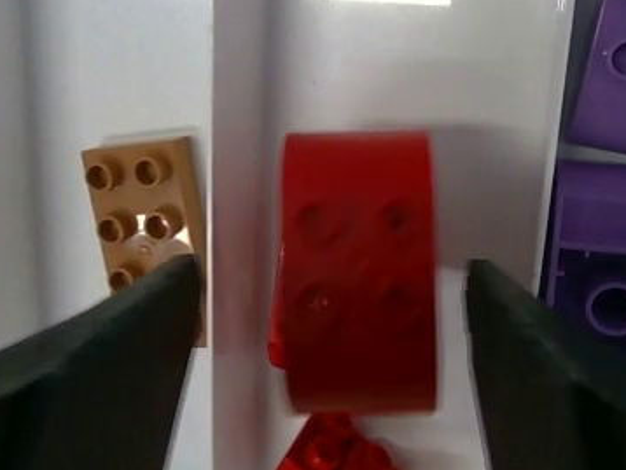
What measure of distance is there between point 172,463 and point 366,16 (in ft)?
0.53

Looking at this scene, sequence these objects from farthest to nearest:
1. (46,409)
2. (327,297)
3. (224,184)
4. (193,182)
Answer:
(193,182) > (224,184) > (327,297) > (46,409)

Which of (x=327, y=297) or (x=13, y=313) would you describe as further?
(x=13, y=313)

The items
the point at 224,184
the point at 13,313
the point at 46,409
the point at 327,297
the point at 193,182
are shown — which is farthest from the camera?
the point at 13,313

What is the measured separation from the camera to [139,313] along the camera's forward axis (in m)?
0.12

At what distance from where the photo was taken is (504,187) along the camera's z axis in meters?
0.18

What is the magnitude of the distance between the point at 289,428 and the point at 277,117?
0.10m

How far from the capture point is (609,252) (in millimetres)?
153

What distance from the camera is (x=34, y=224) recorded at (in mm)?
226

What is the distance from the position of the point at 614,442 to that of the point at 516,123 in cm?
12.2

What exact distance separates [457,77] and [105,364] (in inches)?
4.56

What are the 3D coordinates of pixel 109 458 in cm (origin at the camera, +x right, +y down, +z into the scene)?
(-3.0, 3.3, 10.5)

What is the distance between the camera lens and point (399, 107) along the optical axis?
18.2 cm

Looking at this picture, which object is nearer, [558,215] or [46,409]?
[46,409]

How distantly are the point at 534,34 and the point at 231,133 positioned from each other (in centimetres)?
8.1

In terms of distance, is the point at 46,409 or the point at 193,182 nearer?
the point at 46,409

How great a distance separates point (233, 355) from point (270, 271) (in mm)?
26

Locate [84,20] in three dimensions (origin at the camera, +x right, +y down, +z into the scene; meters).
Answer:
(-0.067, -0.063, 0.201)

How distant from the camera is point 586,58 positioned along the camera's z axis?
5.76 inches

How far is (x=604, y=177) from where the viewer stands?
0.514ft

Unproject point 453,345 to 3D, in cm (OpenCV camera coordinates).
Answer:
(4.1, 3.2, 19.8)

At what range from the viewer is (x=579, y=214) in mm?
155

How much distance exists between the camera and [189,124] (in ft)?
0.66
